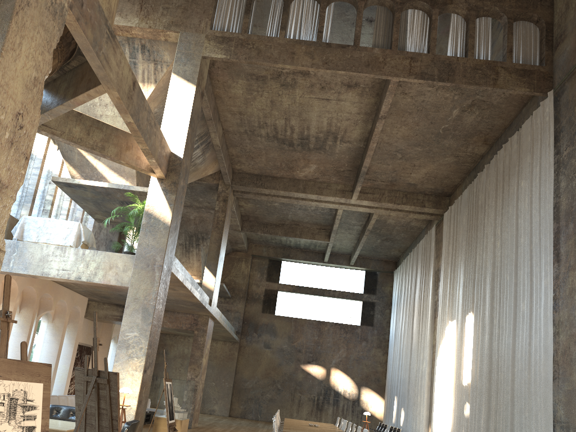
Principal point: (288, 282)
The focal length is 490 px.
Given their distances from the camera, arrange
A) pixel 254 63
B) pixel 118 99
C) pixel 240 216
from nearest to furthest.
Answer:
pixel 118 99, pixel 254 63, pixel 240 216

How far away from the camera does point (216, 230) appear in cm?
1804

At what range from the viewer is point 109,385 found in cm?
494

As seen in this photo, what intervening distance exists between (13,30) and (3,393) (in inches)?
102

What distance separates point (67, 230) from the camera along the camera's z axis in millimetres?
11488

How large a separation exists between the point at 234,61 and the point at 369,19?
22.9ft

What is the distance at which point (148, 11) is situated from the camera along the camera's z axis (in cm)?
1157

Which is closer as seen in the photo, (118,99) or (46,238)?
(118,99)

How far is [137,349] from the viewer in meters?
9.85

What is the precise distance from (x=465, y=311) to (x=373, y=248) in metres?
11.3

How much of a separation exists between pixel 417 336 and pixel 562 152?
10.9 m

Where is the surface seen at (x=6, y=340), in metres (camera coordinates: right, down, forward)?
(-1.91, 0.39, 3.35)

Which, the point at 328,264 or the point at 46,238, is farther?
the point at 328,264

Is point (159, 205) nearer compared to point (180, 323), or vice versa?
point (159, 205)

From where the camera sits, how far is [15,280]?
12445mm

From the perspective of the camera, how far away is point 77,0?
20.0ft

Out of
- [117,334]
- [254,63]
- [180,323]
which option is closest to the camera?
[254,63]

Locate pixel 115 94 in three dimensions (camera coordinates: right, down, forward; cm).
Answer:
(-268, -291, 765)

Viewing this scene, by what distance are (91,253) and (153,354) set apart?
258 cm

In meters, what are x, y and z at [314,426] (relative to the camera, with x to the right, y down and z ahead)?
(0.72, 3.94, 13.54)

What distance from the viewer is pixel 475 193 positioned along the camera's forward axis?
14964 mm

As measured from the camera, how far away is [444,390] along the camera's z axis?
1575 centimetres

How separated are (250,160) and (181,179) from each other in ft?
23.1
